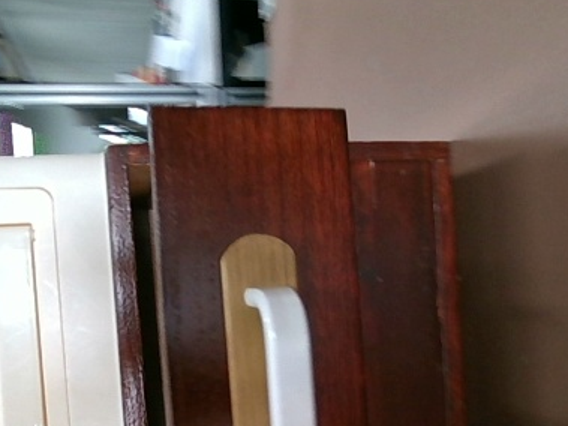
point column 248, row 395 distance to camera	20.8 cm
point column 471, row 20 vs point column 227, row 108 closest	point column 227, row 108
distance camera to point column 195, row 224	21.5 cm
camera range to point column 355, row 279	23.1 cm
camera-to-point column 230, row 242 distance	21.8 cm
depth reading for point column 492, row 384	31.8 cm
